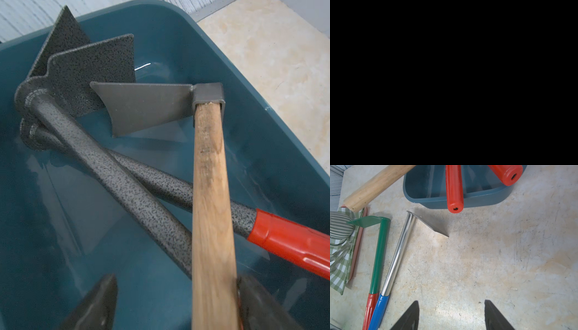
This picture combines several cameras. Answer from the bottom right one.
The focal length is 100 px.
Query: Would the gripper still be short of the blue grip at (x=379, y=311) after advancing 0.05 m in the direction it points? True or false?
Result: true
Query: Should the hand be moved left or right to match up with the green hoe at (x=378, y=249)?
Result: left
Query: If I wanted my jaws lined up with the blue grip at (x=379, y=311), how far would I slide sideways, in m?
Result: left 0.211
